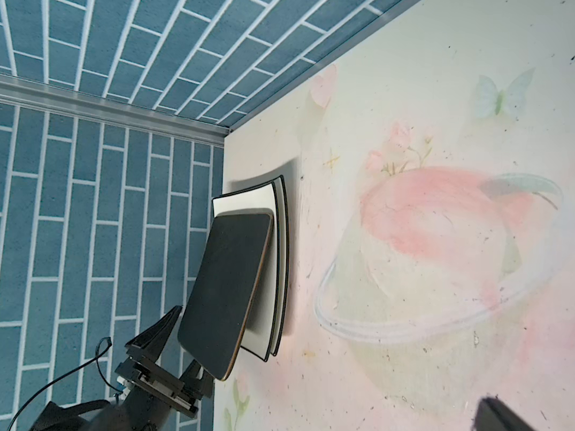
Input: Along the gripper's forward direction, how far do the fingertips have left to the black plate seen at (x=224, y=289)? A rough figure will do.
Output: About 35 centimeters, forward only.
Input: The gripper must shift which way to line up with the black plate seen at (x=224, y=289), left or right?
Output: For the black plate seen at (x=224, y=289), it's left.
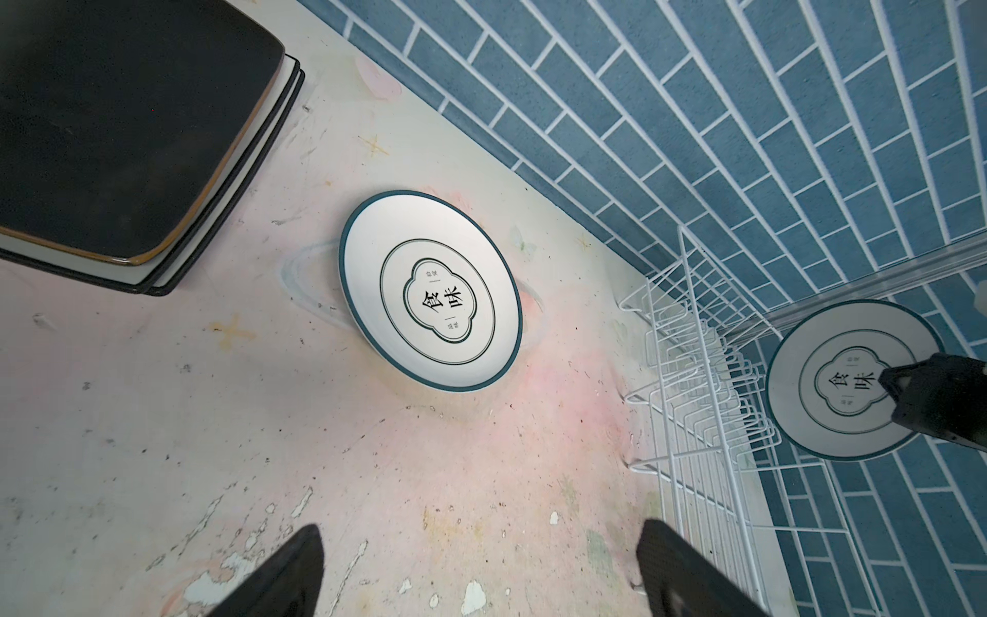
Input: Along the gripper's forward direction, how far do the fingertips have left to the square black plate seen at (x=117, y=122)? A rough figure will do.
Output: About 15 centimeters, forward only.
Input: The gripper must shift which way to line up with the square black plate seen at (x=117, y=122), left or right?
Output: For the square black plate seen at (x=117, y=122), it's left.
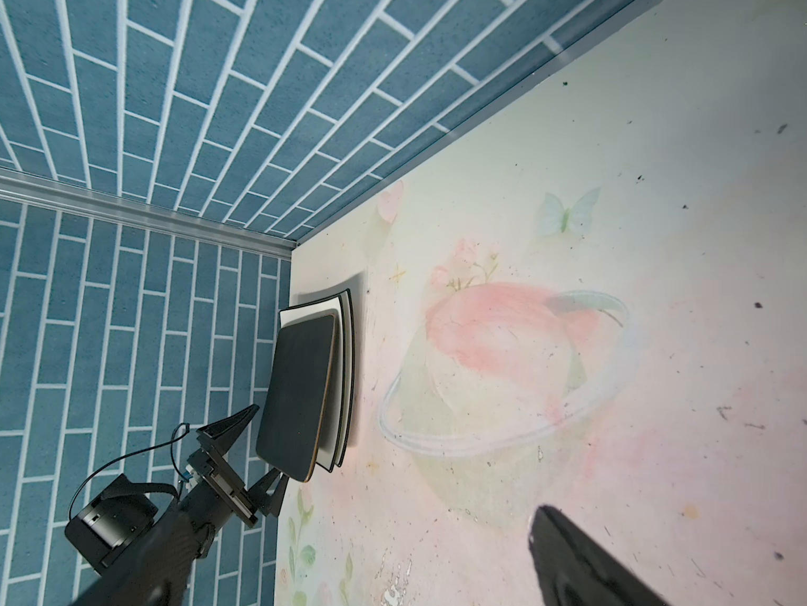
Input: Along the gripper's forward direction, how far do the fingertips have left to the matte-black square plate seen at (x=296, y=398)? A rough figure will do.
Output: About 36 centimeters, forward only.
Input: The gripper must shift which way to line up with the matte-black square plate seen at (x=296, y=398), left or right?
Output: For the matte-black square plate seen at (x=296, y=398), it's left.
